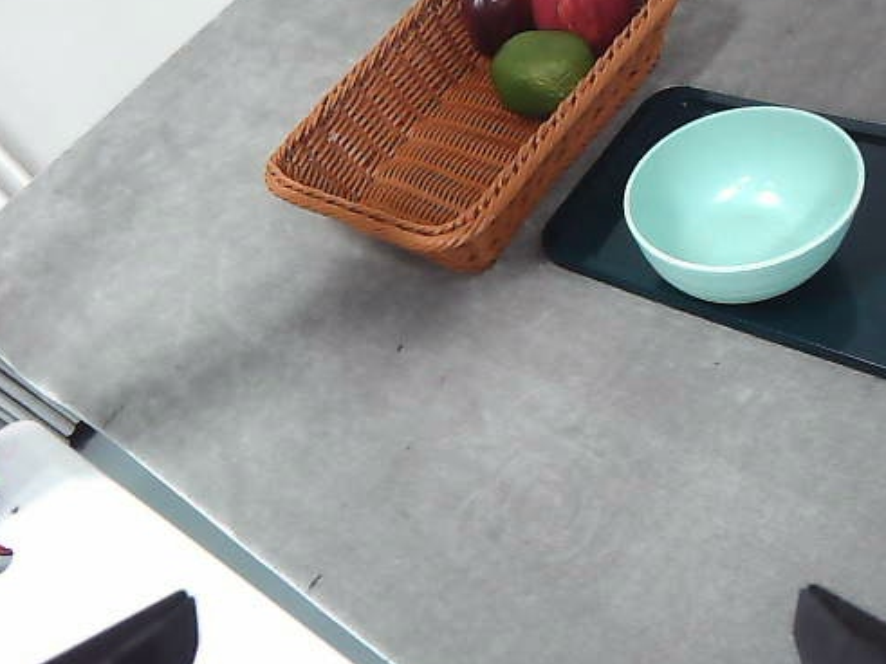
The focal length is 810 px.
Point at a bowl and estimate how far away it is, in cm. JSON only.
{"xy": [744, 199], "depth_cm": 48.0}
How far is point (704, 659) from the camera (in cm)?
36.4
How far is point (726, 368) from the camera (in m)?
0.442
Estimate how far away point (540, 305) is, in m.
0.505
